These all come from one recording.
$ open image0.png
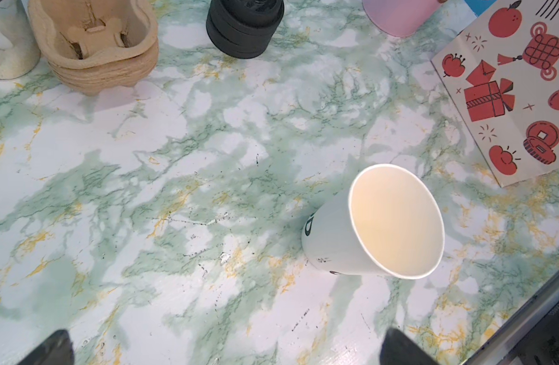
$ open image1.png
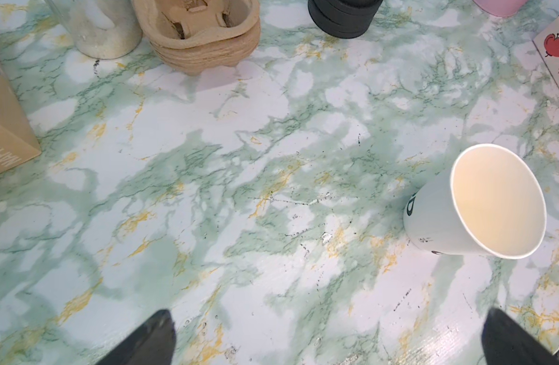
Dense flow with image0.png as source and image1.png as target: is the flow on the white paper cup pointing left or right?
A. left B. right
B
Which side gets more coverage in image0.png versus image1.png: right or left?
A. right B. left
A
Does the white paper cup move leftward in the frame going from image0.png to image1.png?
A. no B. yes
A
